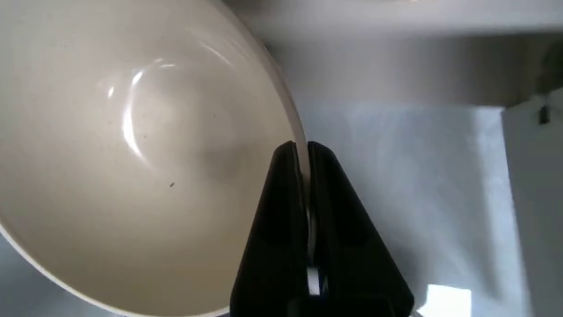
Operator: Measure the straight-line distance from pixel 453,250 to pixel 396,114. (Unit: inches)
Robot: 11.3 in.
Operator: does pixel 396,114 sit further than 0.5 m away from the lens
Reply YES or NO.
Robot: YES.
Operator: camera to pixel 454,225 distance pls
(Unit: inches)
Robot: 23.6 in.
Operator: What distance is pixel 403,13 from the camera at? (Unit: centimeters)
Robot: 24.7 cm.
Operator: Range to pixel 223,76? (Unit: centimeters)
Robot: 14.9 cm.
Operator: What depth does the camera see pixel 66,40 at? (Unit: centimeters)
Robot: 14.4 cm.
